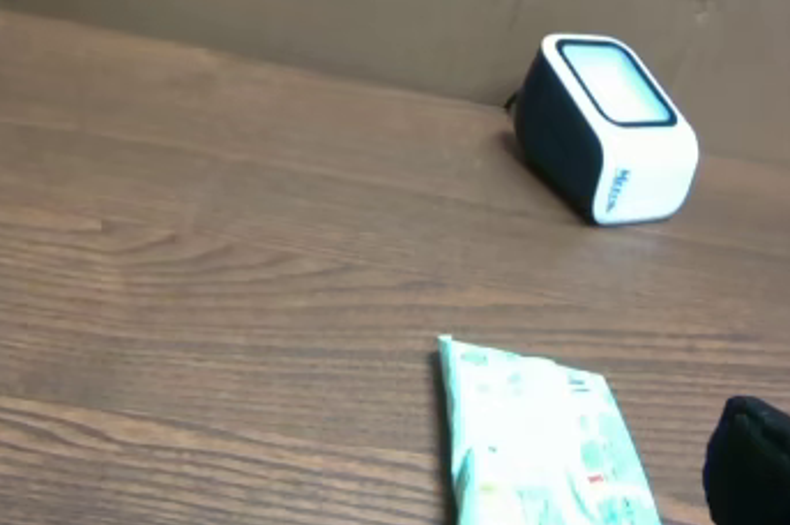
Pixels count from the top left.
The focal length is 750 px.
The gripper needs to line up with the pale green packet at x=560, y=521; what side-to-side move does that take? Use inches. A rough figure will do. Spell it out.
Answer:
Right: three inches
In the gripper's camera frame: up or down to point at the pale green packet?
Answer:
Down
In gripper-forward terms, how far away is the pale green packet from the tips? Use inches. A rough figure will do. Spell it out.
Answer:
Four inches
